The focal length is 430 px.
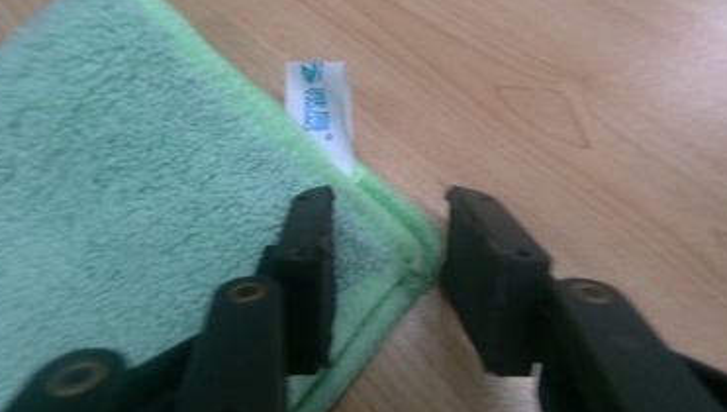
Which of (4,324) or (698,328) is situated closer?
(4,324)

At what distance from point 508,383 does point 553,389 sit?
3.7 cm

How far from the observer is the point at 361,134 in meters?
0.13

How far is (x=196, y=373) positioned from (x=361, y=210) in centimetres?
4.7

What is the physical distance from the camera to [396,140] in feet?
0.41

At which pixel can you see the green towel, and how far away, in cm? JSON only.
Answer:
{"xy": [116, 218], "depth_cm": 8.9}

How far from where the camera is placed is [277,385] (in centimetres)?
5.2

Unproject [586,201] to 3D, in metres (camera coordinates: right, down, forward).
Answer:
(0.061, -0.001, 0.118)

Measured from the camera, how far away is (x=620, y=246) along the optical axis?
0.11 meters

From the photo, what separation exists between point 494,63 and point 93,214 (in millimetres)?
118

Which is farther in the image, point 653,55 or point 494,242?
point 653,55

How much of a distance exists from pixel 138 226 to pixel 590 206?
0.11 meters

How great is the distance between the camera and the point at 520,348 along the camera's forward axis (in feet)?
0.24

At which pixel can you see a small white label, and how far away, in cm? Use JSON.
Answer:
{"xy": [322, 110], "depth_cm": 9.7}

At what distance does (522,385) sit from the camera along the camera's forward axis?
10.3 centimetres

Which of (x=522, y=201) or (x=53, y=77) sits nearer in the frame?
(x=53, y=77)

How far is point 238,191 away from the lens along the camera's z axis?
0.296 ft

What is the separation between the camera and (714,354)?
10.5 cm

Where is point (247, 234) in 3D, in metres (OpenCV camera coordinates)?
(-0.024, 0.006, 0.089)
